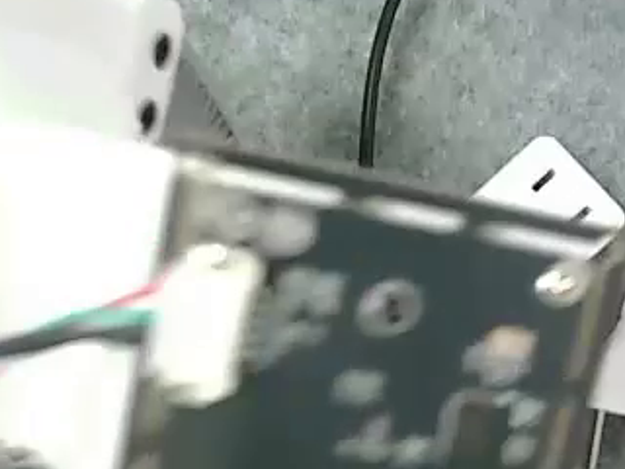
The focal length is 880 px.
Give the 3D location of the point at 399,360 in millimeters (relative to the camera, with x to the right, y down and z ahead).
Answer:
(8, 11, 76)

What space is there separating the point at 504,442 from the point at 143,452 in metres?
0.032

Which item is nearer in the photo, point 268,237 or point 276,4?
point 268,237

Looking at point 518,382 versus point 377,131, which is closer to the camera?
point 518,382

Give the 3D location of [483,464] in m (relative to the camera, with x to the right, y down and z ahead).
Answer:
(0.015, 0.021, 0.078)

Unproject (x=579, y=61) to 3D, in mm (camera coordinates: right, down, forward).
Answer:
(71, -46, 232)

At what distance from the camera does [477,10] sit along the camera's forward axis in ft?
0.774

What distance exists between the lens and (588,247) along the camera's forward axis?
2.94 inches

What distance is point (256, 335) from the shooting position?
7.6 centimetres

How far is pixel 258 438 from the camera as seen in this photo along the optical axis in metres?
0.077

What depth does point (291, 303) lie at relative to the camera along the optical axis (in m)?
0.076

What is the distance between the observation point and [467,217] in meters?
0.074

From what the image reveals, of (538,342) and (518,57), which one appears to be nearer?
(538,342)

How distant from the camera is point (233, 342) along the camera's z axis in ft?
0.250

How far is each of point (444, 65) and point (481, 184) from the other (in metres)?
0.033

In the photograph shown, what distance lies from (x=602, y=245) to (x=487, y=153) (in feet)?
0.517

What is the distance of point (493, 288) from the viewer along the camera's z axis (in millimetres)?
75

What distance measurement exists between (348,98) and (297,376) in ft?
0.540

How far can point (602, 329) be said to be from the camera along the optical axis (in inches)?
3.00

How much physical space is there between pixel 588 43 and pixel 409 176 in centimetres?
6.0
